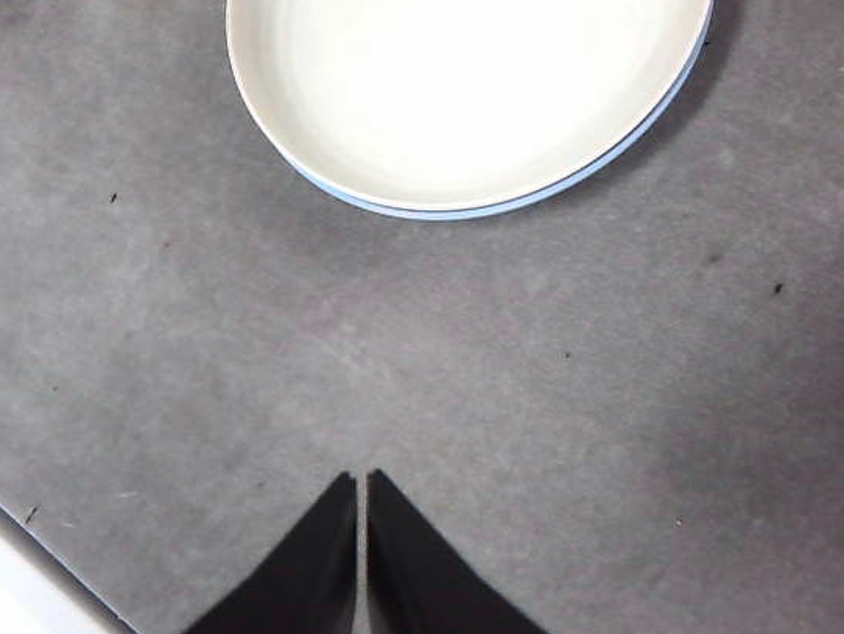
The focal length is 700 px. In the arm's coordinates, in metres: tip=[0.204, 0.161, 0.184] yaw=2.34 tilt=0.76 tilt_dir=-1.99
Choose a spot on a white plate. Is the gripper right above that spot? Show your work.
White plate: at (469, 72)
Where the gripper would land: (495, 531)
Error right in the picture: about 0.001 m
Error up in the picture: about 0.192 m
Picture right, in the arm's axes = (cos(yaw), sin(yaw)) = (cos(2.34), sin(2.34)) = (-0.696, 0.718)
Picture up, in the arm's axes = (-sin(yaw), cos(yaw)) = (-0.718, -0.696)
Move = error right * picture right + error up * picture up = 0.001 * (-0.696, 0.718) + 0.192 * (-0.718, -0.696) = (-0.139, -0.133) m
New position = tip + move = (0.204, 0.161) + (-0.139, -0.133) = (0.065, 0.028) m
Length of the move = sqrt((-0.139)^2 + (-0.133)^2) = 0.192 m
Lined up (within 0.02 m)? 0.192 >= 0.02, so no
